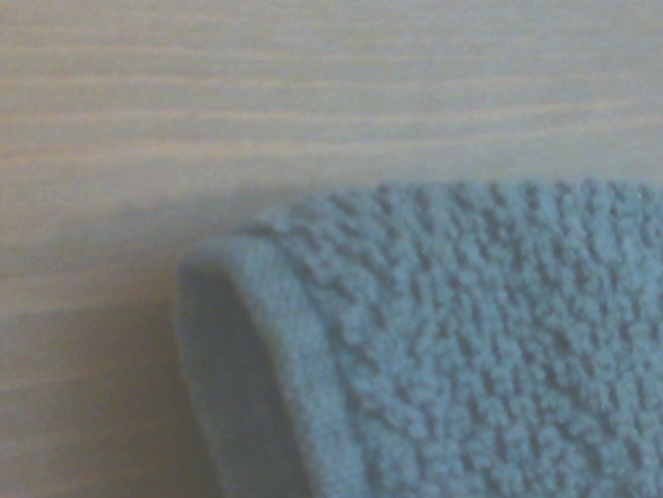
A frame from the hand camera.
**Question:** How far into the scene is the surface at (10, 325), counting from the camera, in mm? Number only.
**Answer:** 132

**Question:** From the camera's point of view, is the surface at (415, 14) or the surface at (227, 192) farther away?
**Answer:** surface at (415, 14)

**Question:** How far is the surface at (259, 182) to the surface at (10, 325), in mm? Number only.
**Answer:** 37

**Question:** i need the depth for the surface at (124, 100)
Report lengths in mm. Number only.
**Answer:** 145

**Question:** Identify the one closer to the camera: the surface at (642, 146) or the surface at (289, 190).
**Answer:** surface at (289, 190)

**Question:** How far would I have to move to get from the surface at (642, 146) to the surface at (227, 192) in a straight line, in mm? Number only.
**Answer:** 79

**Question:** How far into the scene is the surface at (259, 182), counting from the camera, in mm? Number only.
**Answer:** 153

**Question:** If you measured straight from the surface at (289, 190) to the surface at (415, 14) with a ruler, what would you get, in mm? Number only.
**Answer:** 36

